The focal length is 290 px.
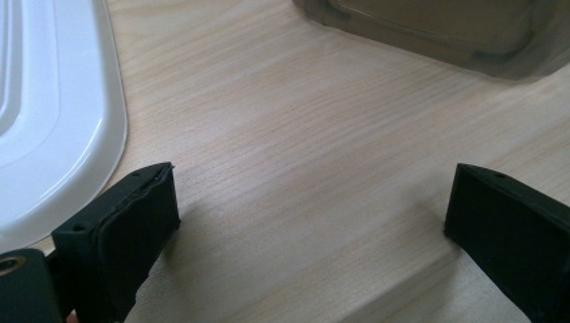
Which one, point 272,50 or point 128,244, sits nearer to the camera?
point 128,244

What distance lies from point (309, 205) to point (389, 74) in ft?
0.234

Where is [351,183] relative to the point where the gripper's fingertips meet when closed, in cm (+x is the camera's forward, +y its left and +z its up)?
(-0.5, -1.5, -0.1)

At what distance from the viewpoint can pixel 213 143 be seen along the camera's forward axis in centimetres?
11.5

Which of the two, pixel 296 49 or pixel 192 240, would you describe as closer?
pixel 192 240

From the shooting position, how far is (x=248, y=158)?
113 mm

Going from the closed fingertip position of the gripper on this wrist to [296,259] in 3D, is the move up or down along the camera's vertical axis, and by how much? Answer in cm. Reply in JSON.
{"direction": "down", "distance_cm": 2.5}

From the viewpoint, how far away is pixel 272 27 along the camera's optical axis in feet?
0.468

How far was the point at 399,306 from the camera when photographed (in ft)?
0.299

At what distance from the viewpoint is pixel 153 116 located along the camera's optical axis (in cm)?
12.0

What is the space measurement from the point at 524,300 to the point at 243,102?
0.108 meters

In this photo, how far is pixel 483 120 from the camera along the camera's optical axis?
12.1 cm

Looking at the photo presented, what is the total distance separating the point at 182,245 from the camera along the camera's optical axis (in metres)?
0.098

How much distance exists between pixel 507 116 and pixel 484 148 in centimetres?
2.1

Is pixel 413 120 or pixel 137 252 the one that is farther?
pixel 413 120

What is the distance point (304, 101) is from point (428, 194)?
2.39 inches

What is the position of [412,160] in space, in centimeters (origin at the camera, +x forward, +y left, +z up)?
(11.3, -4.9, 0.0)

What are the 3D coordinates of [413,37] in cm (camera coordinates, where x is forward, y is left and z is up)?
(13.9, -6.1, 6.0)

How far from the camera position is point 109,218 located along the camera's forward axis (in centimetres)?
6.0

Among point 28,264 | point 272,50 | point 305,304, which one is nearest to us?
point 28,264

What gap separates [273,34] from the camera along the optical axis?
0.141 metres

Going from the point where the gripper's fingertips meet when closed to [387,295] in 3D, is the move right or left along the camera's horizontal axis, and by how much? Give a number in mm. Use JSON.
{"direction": "right", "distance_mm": 23}

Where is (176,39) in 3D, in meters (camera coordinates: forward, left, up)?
(0.139, 0.052, 0.058)

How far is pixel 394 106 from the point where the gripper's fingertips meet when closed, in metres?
0.049

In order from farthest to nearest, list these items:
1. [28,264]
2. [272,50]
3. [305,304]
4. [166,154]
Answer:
[272,50], [166,154], [305,304], [28,264]

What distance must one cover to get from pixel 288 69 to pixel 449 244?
0.310 feet

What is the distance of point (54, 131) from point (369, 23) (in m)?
0.141
